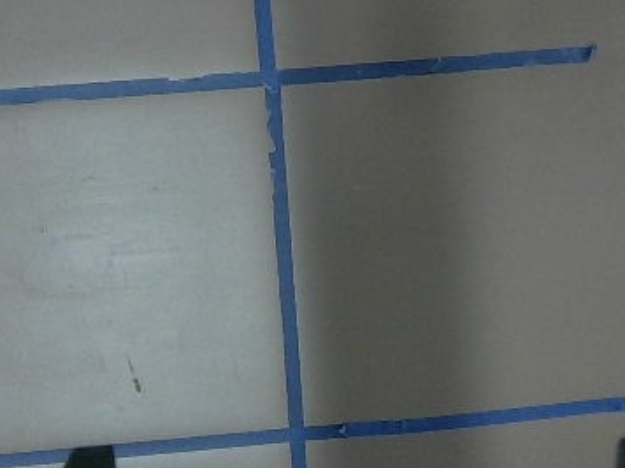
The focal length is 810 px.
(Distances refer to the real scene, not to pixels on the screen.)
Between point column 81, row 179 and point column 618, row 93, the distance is 34.5 cm.
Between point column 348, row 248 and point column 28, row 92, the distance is 22.3 cm.
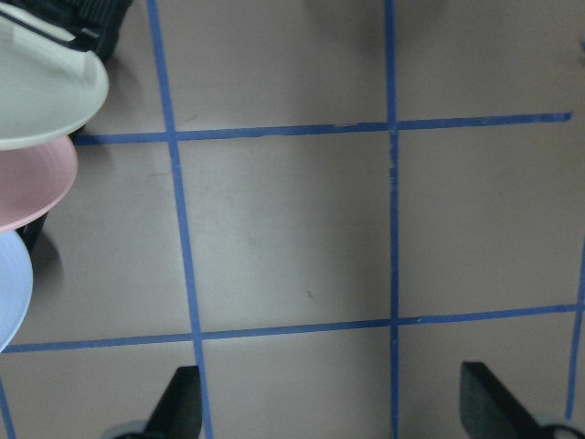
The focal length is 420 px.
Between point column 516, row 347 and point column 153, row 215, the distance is 48.1 cm.
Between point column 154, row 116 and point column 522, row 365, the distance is 54.8 cm.
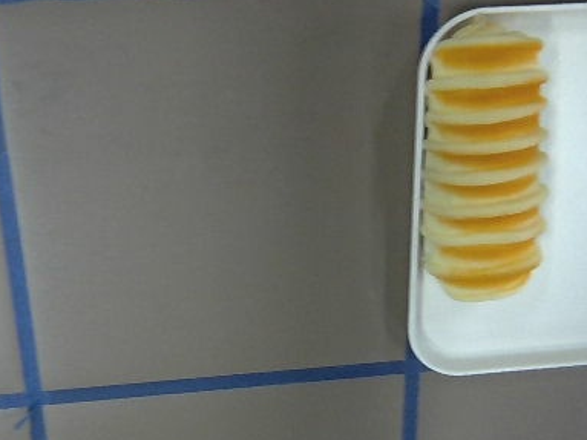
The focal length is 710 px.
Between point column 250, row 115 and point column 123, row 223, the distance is 9.5 cm.
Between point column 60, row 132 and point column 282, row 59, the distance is 12.8 cm.
